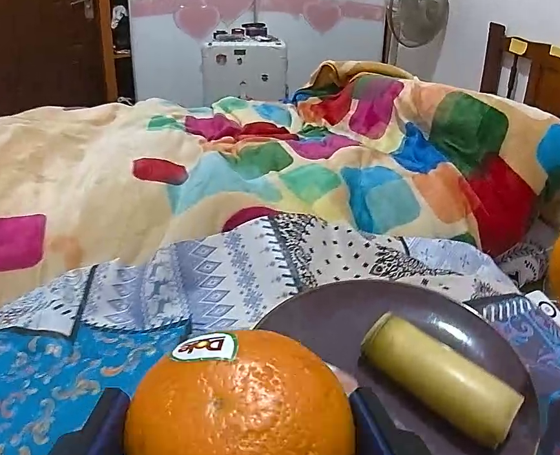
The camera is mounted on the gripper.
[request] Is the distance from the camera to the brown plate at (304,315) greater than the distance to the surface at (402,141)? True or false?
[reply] False
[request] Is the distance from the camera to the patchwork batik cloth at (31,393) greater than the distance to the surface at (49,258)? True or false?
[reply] False
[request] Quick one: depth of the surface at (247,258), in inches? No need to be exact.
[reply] Approx. 16 in
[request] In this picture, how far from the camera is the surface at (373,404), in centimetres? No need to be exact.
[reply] Approx. 10 cm
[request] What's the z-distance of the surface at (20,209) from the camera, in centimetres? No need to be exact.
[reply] Approx. 45 cm
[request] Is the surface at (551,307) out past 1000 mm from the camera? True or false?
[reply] False
